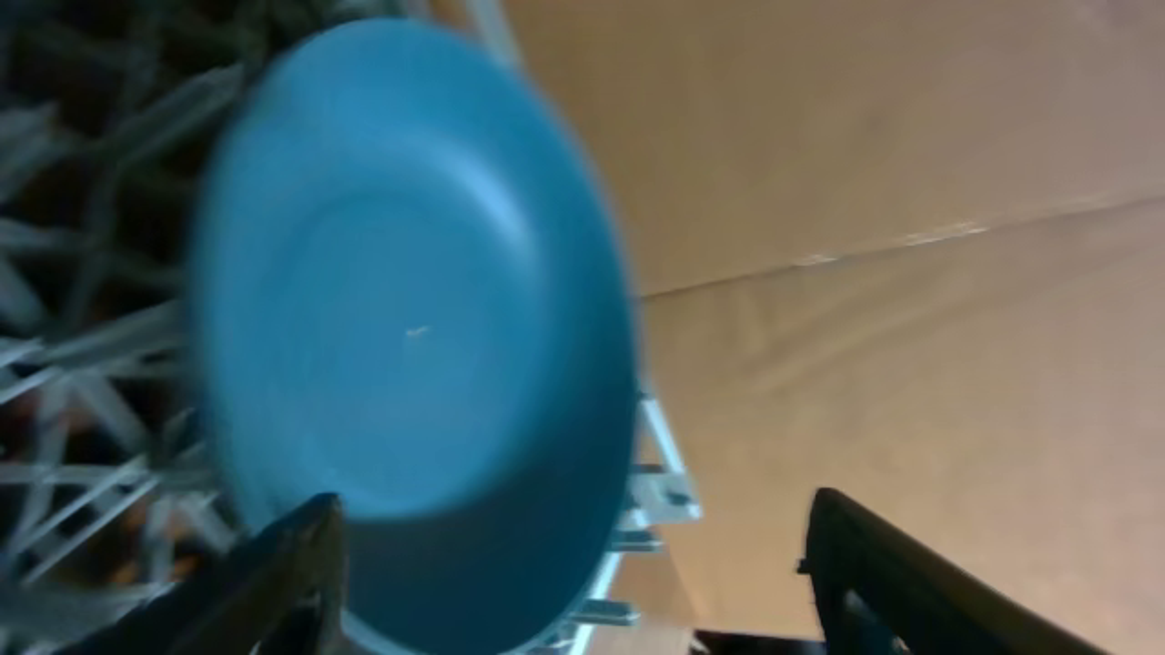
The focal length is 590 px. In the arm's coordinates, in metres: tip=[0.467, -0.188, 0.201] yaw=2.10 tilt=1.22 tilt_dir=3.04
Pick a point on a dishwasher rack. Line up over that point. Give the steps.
Dishwasher rack: at (73, 439)
Spot straight below the gripper: (70, 563)
Gap right in the image ≈ -0.011 m
Gap up in the image ≈ 0.038 m
Image right, in the arm's axes = (cos(yaw), sin(yaw)) = (cos(2.10), sin(2.10)) = (-0.505, 0.863)
Image up, in the arm's axes = (-sin(yaw), cos(yaw)) = (-0.863, -0.505)
Move = gap right × image right + gap up × image up = -0.011 × (-0.505, 0.863) + 0.038 × (-0.863, -0.505) = (-0.027, -0.029) m
Target = tip + move = (0.467, -0.188) + (-0.027, -0.029) = (0.440, -0.217) m
Distance to move = √((-0.027)² + (-0.029)²) = 0.040 m
Lined up already (within 0.02 m)? 0.040 ≥ 0.02, so no
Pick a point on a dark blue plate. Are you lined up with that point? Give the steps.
Dark blue plate: at (410, 344)
Spot straight below the gripper: (70, 563)
Gap right in the image ≈ 0.059 m
Gap up in the image ≈ 0.081 m
Image right, in the arm's axes = (cos(yaw), sin(yaw)) = (cos(2.10), sin(2.10)) = (-0.505, 0.863)
Image up, in the arm's axes = (-sin(yaw), cos(yaw)) = (-0.863, -0.505)
Move = gap right × image right + gap up × image up = 0.059 × (-0.505, 0.863) + 0.081 × (-0.863, -0.505) = (-0.100, 0.010) m
Target = tip + move = (0.467, -0.188) + (-0.100, 0.010) = (0.367, -0.178) m
Distance to move = √((-0.100)² + 0.010²) = 0.100 m
Lined up (within 0.02 m)? 0.100 ≥ 0.02, so no
